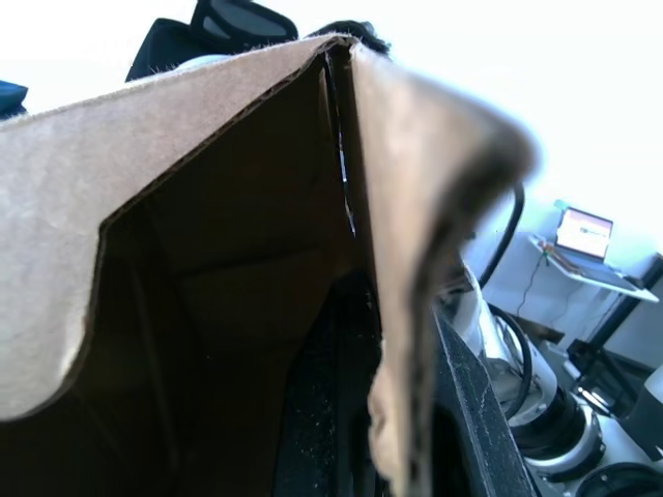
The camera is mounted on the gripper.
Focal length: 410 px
need distance point x=603, y=471 to point x=527, y=379
Measure in mm.
101
Tell me by how much point x=527, y=379 is farther from the camera than point x=269, y=76. Measure in mm.
221
is point x=424, y=115 closer than 80 mm to the camera
yes
Out of point x=603, y=471 and point x=483, y=401, which is closer in?
point x=483, y=401
How far are point x=424, y=115 and point x=483, y=401 from each other, in mm?
47
What's the distance from my viewpoint to point x=407, y=294, in mm?
58
How far off is point x=224, y=95 from whoever took this picture, in mm?
58
